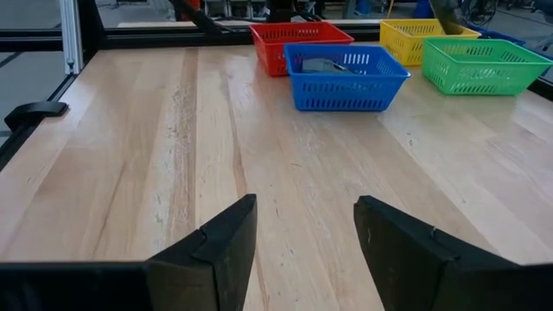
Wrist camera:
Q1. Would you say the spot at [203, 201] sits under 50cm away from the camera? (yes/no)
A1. yes

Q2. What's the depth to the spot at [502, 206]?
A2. 26.0cm

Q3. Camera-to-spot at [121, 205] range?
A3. 24.4cm

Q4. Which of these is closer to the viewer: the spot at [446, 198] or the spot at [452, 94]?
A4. the spot at [446, 198]

